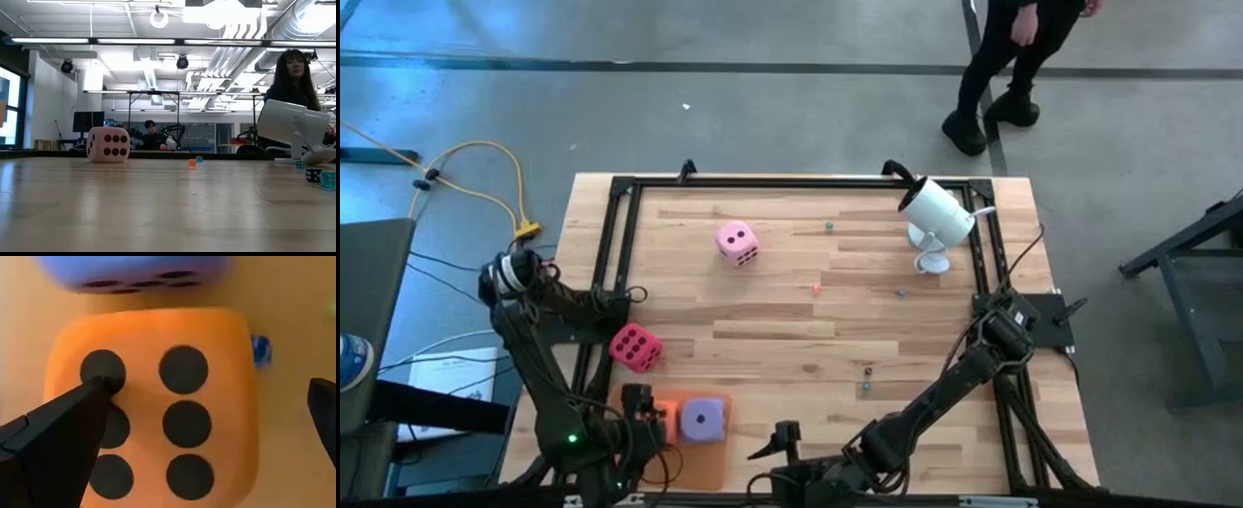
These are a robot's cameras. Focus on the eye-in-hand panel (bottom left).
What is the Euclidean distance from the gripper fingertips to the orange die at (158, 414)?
The fingertips are 2.0 cm from the orange die at (158, 414).
